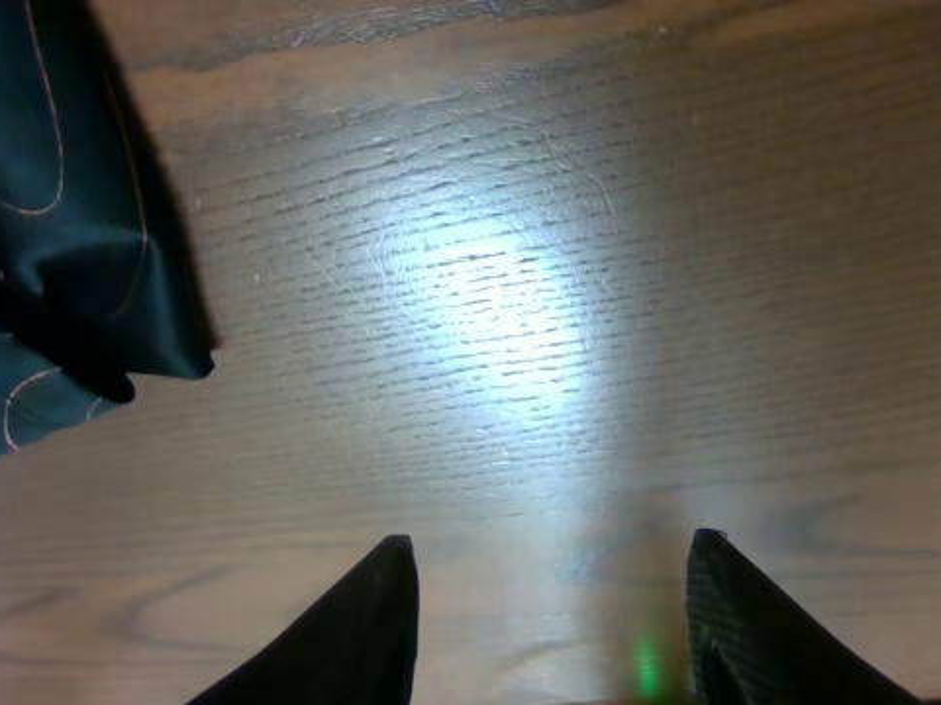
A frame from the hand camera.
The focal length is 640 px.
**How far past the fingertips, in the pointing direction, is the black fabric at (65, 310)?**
4.2 in more.

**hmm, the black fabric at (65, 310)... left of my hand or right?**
Left.

